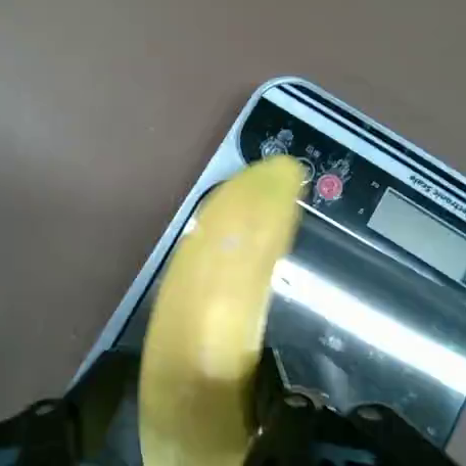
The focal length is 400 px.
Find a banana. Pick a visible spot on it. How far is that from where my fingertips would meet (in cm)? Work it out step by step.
Where the fingertips would meet: at (190, 361), depth ~ 15.6 cm
Banana: at (221, 293), depth ~ 13.4 cm
Ahead = object depth - fingertip depth = 13.4 - 15.6 = -2.2 cm
Right of the fingertips ~ 1.2 cm
Down from the fingertips ~ -3.1 cm
Straight-line distance = sqrt(ahead**2 + right**2 + down**2) = sqrt((-2.2)**2 + 1.2**2 + (-3.1)**2) = 4.0 cm
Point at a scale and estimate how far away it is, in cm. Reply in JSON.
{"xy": [416, 231], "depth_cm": 17.6}
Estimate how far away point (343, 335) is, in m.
0.161
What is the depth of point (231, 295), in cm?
13.4
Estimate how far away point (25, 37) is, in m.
0.201
